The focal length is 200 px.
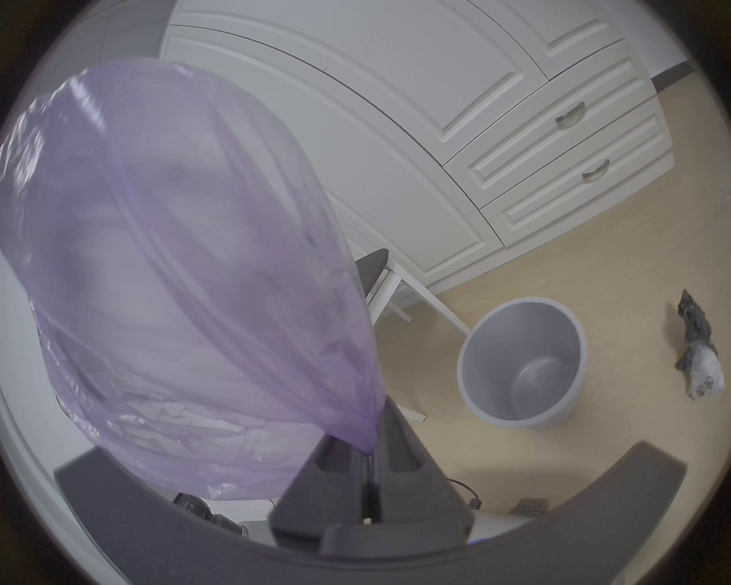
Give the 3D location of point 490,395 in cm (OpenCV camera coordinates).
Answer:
(27.6, 22.3, 35.7)

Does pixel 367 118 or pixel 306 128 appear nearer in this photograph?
pixel 367 118

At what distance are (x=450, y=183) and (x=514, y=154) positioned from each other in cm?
20.7

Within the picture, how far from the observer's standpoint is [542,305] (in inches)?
10.77

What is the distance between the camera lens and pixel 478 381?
13.90 inches

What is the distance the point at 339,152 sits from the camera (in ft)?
1.81

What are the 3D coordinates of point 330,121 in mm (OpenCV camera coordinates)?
(-104, -518, 477)

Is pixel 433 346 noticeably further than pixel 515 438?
Yes

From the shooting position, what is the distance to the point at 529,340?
0.36 meters

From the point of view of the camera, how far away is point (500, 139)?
1.234 ft

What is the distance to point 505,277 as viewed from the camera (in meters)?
0.64

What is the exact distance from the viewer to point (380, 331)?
3.902ft

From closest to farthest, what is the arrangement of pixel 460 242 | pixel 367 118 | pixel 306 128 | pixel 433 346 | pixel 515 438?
1. pixel 515 438
2. pixel 367 118
3. pixel 306 128
4. pixel 460 242
5. pixel 433 346

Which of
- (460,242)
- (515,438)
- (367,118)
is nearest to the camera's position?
(515,438)

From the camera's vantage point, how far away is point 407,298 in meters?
1.03

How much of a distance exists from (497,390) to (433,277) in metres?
0.55

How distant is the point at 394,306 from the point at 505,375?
60.4 cm

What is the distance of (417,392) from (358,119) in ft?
3.04

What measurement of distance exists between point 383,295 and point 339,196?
1.394 feet

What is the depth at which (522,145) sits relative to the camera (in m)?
0.36

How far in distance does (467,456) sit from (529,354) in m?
0.31

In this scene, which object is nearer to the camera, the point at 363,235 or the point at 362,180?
the point at 362,180

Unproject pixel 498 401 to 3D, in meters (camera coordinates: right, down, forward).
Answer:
(0.304, 0.247, 0.361)
